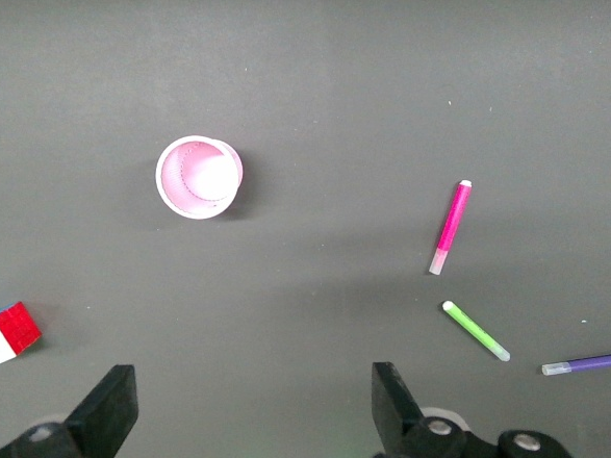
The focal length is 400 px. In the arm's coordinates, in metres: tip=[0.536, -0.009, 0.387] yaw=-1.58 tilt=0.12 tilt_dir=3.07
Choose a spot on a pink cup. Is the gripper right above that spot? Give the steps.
Pink cup: pixel (200, 170)
Where the gripper would land: (275, 224)
Offset right in the image: about -0.097 m
Offset up in the image: about 0.076 m
Image right, in the arm's axes = (cos(yaw), sin(yaw)) = (cos(-1.58), sin(-1.58)) = (-0.009, -1.000)
Image up, in the arm's axes = (-sin(yaw), cos(yaw)) = (1.000, -0.009)
Move = offset right * image right + offset up * image up = -0.097 * (-0.009, -1.000) + 0.076 * (1.000, -0.009) = (0.077, 0.096) m
New position = tip + move = (0.536, -0.009) + (0.077, 0.096) = (0.613, 0.087) m
Length of the move = sqrt(0.077^2 + 0.096^2) = 0.123 m
Lined up (within 0.02 m)? 0.123 >= 0.02, so no
